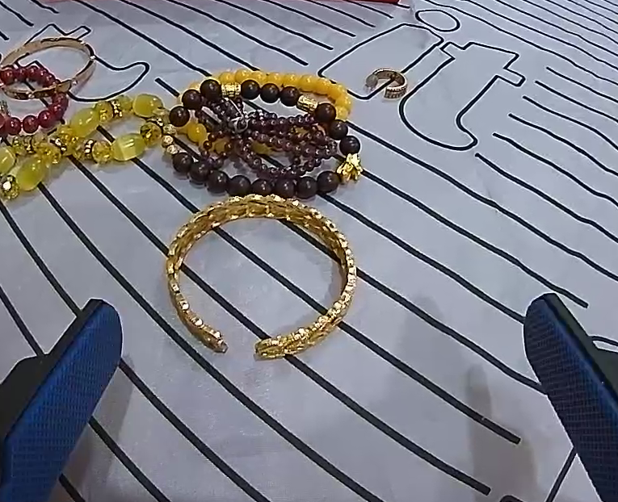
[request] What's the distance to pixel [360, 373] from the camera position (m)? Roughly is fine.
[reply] Estimated at 0.14 meters.
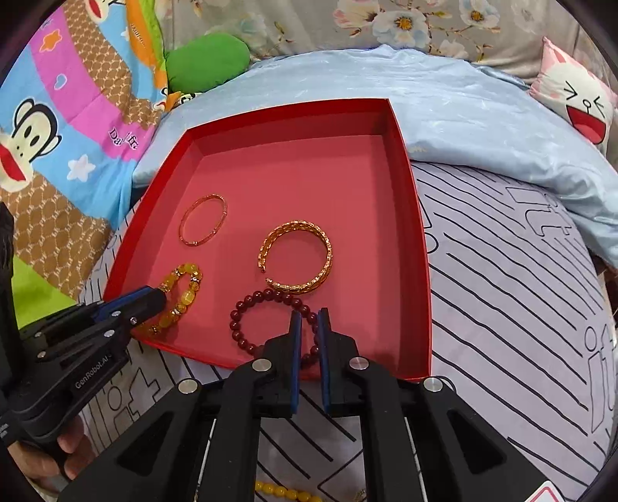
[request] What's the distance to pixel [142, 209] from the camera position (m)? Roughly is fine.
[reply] Estimated at 0.19 meters.
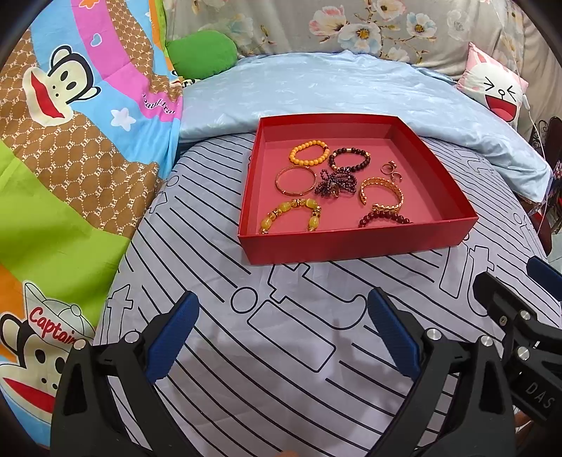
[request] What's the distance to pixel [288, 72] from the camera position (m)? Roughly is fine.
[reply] Estimated at 0.59 meters.
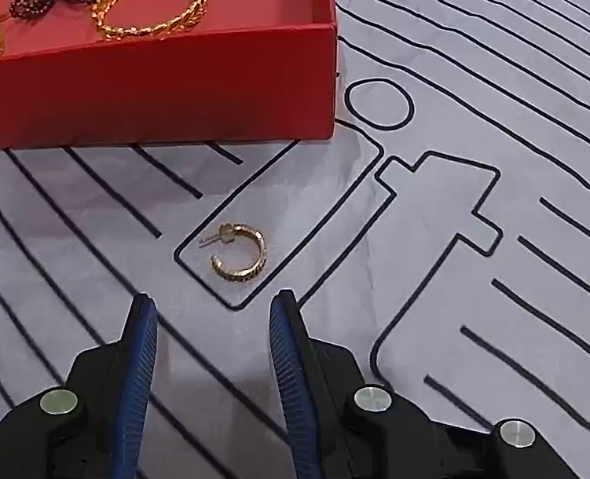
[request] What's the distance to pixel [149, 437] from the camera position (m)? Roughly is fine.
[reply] Estimated at 0.13 meters.
